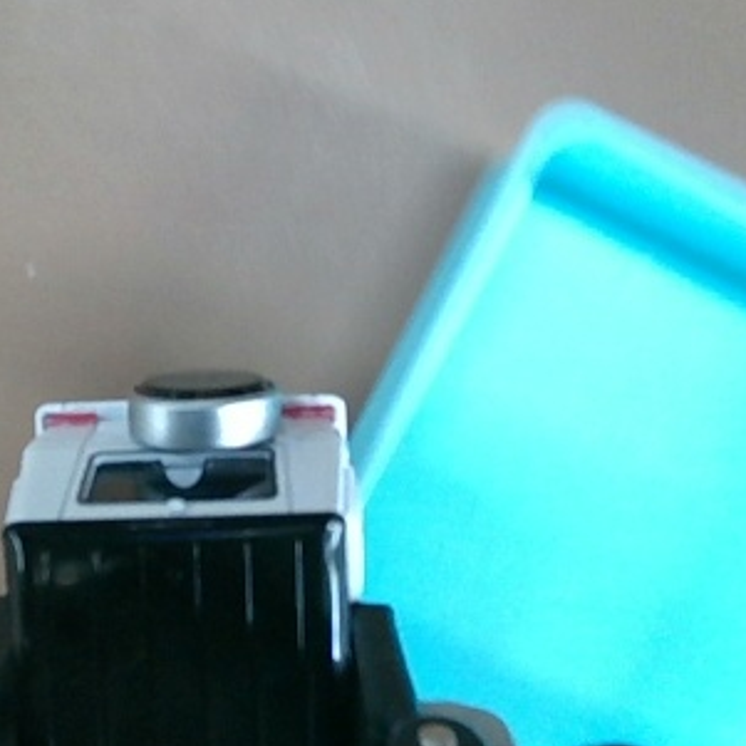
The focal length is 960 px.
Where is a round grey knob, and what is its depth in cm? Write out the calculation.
Position in the image: (182, 412)
Opposite edges: (130, 410), (281, 410)
Span in pixels = 281 - 130 = 151 px
True span ≈ 2.2 cm
Distance from the camera = focal length · true span / span in pixels = 960 · 2.2 / 151 = 14.0 cm
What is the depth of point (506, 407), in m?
0.400
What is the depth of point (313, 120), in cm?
39.0
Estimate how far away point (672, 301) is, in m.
0.392
